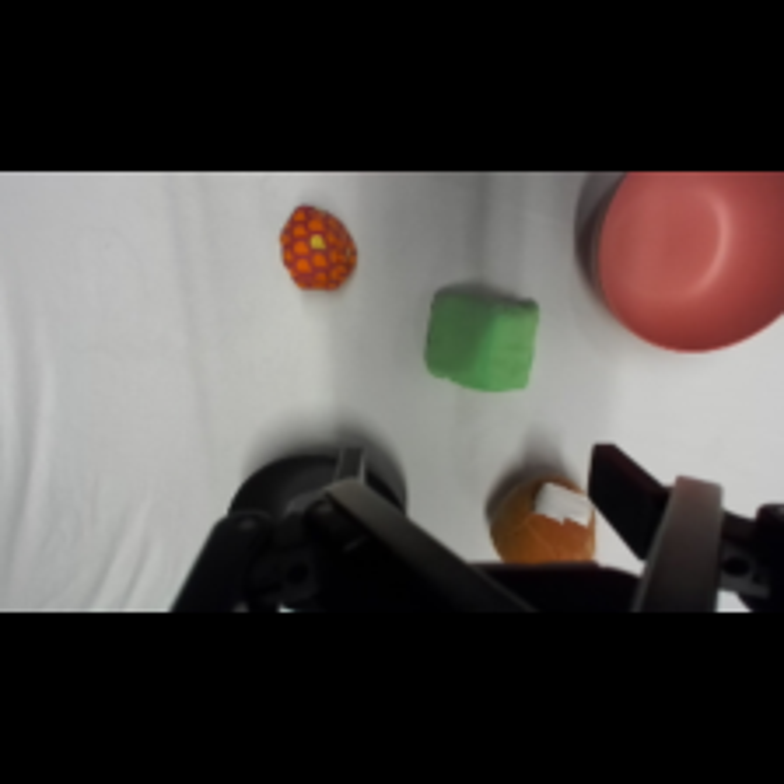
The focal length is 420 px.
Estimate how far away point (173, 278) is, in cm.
40.0
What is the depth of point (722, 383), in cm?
42.2
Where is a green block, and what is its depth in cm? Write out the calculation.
Position in the image: (474, 341)
Edges: (428, 336), (533, 348)
Apparent size = √((533 - 428)² + (348 - 336)²) = 106 px
Real size ≈ 9.8 cm
Depth = focal length × real size / apparent size = 420 × 9.8 / 106 = 38.8 cm
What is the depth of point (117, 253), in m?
0.395
